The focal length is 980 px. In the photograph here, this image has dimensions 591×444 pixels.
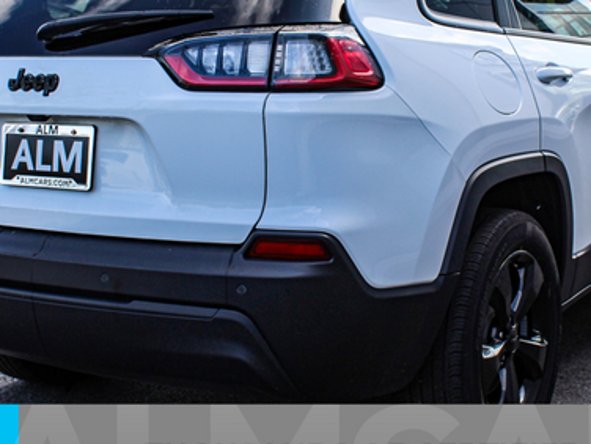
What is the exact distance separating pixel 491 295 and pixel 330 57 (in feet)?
2.89

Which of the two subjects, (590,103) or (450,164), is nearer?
(450,164)

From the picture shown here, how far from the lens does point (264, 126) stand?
2.37 meters

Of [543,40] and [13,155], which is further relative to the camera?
[543,40]

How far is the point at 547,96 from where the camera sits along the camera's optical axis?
3.10 m

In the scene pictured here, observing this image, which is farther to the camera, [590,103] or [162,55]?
[590,103]

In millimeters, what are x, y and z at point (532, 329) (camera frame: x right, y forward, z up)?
(759, 3157, -345)

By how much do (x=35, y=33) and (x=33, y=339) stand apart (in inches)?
32.9

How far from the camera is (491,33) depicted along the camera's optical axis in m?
2.95

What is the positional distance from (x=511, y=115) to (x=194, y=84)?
0.99 m

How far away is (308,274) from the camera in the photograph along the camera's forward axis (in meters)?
2.35

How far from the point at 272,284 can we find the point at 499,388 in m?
1.03

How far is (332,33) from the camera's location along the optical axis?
242 centimetres

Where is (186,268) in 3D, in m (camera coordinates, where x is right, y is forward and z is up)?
(-0.27, 2.41, -0.11)

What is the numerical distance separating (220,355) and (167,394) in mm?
1268

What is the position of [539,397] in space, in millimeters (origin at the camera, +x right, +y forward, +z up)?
(799, 3228, -572)

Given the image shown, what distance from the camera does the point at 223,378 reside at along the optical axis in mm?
2490

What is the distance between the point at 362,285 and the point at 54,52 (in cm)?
105

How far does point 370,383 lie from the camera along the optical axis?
100 inches

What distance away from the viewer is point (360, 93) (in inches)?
94.6

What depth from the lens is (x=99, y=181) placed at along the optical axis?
256cm
